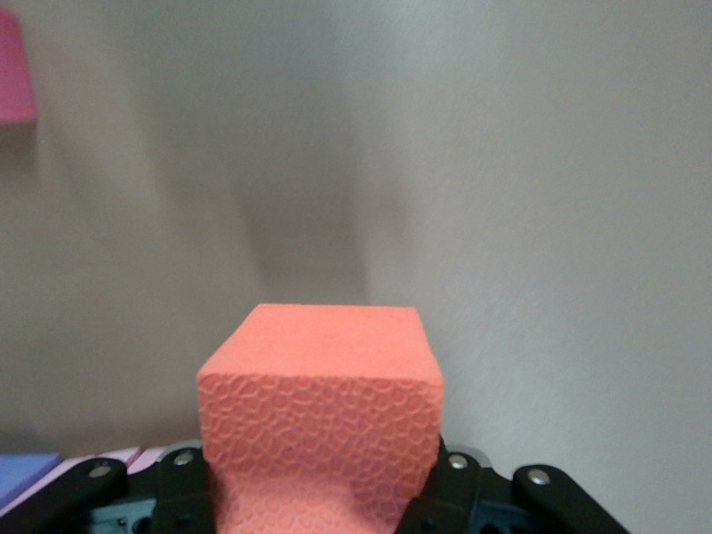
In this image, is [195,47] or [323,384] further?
[195,47]

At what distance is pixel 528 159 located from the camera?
0.246 metres

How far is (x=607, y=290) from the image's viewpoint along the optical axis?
0.254 metres

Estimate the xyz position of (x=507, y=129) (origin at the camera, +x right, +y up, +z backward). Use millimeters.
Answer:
(84, 81, -244)

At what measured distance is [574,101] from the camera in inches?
9.36

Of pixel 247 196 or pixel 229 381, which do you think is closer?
pixel 229 381

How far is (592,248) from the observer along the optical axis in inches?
9.87

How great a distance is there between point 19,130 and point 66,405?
18.6cm

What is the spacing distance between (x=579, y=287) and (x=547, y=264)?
0.077 ft

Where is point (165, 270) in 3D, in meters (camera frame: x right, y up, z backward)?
(-0.125, 0.001, -0.277)

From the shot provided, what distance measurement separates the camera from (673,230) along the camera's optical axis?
9.64 inches

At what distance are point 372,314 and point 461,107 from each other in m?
0.150

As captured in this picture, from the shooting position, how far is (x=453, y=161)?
0.250 m

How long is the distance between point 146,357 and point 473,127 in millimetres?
255

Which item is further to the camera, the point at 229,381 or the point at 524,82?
the point at 524,82

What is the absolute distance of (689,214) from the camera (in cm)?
24.2

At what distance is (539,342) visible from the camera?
0.264 meters
